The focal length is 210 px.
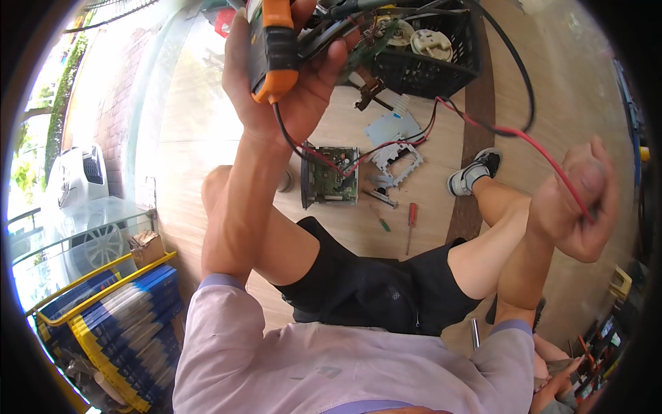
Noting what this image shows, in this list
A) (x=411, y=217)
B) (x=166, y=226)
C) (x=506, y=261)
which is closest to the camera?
(x=506, y=261)

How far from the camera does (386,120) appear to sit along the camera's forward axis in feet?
2.116

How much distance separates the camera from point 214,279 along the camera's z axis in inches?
9.76

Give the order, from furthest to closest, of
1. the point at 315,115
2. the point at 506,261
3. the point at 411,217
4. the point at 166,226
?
the point at 166,226, the point at 411,217, the point at 506,261, the point at 315,115

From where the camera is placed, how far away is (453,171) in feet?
2.145

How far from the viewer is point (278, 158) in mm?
209

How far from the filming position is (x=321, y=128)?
2.342 ft

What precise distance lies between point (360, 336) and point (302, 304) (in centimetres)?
14.7

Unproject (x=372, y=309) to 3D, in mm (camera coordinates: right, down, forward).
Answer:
(80, 192, 384)

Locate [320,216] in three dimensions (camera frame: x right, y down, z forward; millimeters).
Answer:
(-41, 15, 767)

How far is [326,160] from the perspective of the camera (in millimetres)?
685

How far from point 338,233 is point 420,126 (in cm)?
48.0

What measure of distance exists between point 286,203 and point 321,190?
144 millimetres

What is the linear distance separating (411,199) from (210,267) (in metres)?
0.642

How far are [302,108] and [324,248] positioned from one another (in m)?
0.390

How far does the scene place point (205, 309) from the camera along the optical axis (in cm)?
20.4

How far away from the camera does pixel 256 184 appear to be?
21.4 centimetres

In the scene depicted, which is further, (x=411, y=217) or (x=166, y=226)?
(x=166, y=226)

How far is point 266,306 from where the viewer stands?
0.866m

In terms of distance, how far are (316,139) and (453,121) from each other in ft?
1.652

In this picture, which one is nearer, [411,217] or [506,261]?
[506,261]

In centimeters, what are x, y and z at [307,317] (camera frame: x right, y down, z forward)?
(-5.5, 23.7, 43.3)
